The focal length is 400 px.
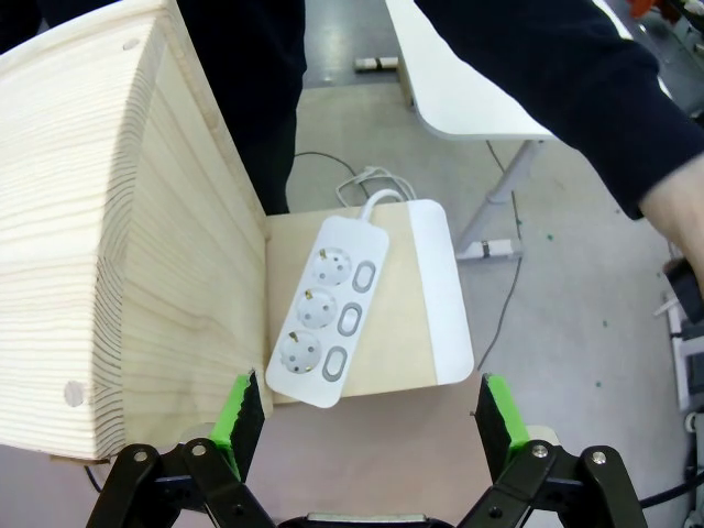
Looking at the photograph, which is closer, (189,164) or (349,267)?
(189,164)

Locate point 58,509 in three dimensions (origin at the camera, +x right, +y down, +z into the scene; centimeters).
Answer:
(-39.7, 32.0, 35.8)

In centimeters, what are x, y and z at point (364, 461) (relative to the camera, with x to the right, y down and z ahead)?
(1.3, 20.5, 39.9)

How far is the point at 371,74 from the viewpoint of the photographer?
5.581ft

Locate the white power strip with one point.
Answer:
[330, 314]

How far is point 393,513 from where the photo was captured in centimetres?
38.2

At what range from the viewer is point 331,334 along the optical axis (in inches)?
13.79

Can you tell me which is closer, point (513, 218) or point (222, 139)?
point (222, 139)

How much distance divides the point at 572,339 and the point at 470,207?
648 millimetres

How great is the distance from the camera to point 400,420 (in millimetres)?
413

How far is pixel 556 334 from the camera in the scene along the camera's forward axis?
1.338m

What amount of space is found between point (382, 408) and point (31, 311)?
37.1 cm

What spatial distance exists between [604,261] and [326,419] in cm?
149.3

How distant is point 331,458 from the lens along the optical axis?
400 mm

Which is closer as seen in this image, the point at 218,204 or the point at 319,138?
the point at 218,204

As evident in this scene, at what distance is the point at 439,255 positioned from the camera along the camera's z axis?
0.412m

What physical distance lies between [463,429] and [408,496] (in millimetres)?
97

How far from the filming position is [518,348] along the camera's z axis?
1.326 meters
